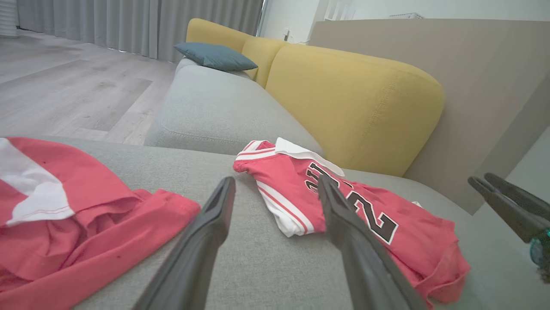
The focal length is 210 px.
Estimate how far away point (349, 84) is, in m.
0.738
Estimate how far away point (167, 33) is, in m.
2.994
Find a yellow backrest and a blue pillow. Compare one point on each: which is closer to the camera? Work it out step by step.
Yellow backrest: at (363, 100), depth ≈ 66.8 cm
Blue pillow: at (212, 56), depth ≈ 148.0 cm
Comparison: 66.8 < 148.0
Closer to the camera: yellow backrest
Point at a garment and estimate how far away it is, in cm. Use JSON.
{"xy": [83, 226], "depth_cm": 18.2}
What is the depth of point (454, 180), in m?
0.686
